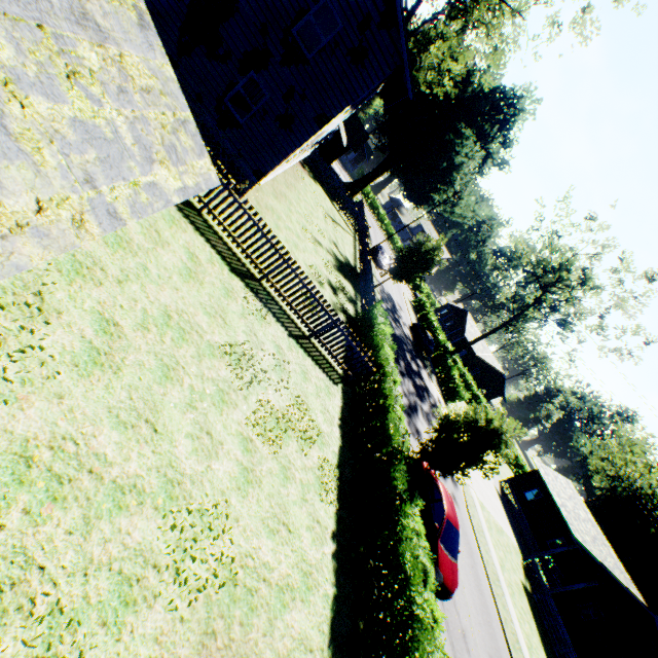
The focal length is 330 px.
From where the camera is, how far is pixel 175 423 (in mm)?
6621

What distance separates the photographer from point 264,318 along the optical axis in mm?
11539

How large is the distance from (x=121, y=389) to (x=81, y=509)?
6.60ft

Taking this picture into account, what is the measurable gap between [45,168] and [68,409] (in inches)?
202

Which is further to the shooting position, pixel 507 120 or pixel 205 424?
pixel 507 120

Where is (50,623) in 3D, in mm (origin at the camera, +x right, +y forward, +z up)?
(-3317, 3924, -3513)

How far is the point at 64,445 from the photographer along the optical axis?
4.89 metres

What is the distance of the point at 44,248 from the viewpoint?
1.31m

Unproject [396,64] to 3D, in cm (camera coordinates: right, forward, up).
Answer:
(249, 1219, 981)

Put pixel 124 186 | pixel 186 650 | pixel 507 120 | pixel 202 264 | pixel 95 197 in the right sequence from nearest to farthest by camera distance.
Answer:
pixel 95 197, pixel 124 186, pixel 186 650, pixel 202 264, pixel 507 120

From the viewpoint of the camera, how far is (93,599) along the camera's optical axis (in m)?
4.33

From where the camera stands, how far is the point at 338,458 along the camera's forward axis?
441 inches

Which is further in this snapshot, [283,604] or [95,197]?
[283,604]

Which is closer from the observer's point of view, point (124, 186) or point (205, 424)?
point (124, 186)

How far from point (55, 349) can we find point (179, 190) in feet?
15.8

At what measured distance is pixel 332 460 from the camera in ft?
35.5

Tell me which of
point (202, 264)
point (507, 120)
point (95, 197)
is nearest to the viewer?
point (95, 197)

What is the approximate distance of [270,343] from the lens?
11.1 m

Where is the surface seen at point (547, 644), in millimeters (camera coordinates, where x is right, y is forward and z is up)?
(14443, 21750, -20832)

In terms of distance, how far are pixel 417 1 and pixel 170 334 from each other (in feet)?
118

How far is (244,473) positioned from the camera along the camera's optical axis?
24.5 feet

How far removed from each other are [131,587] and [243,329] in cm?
658

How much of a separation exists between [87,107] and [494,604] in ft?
78.0
